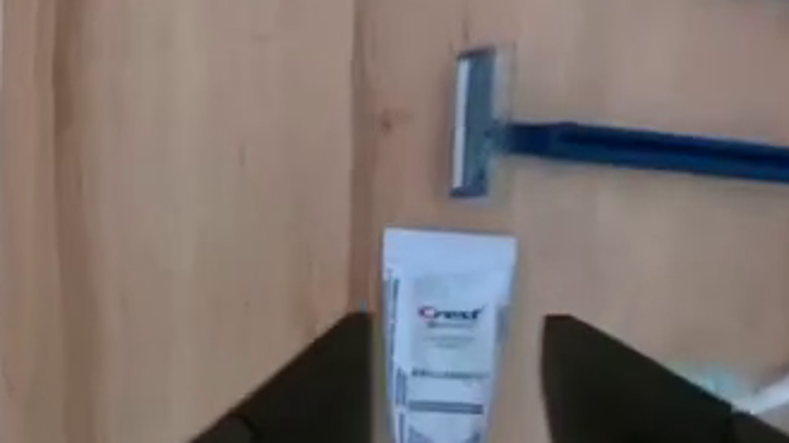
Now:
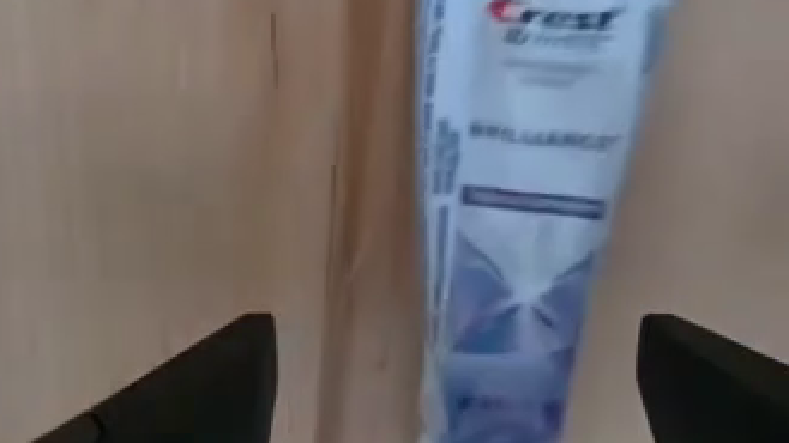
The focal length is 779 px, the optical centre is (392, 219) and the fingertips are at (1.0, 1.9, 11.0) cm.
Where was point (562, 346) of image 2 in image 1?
out of view
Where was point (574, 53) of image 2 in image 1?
[462, 331]
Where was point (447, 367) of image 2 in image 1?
out of view
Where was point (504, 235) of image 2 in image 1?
[432, 425]
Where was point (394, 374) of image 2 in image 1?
out of view
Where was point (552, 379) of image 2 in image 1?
out of view
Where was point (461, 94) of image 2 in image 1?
[406, 355]
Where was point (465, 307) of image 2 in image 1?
out of view
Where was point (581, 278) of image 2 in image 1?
out of view
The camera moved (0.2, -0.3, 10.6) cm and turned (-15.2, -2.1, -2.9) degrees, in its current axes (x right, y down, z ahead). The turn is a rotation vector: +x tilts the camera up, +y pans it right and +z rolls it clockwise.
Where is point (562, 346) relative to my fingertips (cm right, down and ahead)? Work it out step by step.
Same point in image 1: out of view, so can't triangulate
Depth ≈ 10.7 cm
Right of the camera = (x - centre x) · depth / focal length = (562 - 392) · 10.7 / 779 = 2.3 cm
Down from the camera = (y - centre y) · depth / focal length = (346 - 219) · 10.7 / 779 = 1.7 cm
Offset = (right, down, depth) - fingertips = (2.3, 1.7, 10.7) - (1.0, 1.9, 11.0) = (1.3, -0.2, -0.3) cm
Would closing now pinch that exact spot? yes
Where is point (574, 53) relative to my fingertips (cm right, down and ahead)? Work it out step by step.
Same point in image 1: (462, 331)
Lens distortion: small
With the camera's turn undone = (462, 331) rotated by (15.2, 2.1, 2.9) degrees = (490, 127)
Disparity in x = 490 - 574 = -84 px
Pixels from centre = 490 - 392 = 98 px
Depth = (focal length · move right - pixels from centre · move ahead) / disparity = (779 · 0.2 - 98 · 10.6) / (-84) = (155.8 - 1038.8) / (-84) = -883 / (-84) = 10.5 cm
Right of the camera = (x - centre x) · depth / focal length = (574 - 392) · 10.5 / 779 = 2.5 cm
Down from the camera = (y - centre y) · depth / focal length = (53 - 219) · 10.5 / 779 = -2.2 cm
Offset = (right, down, depth) - fingertips = (2.5, -2.2, 10.5) - (1.0, 1.9, 11.0) = (1.5, -4.1, -0.5) cm
Would closing now pinch that exact spot? no
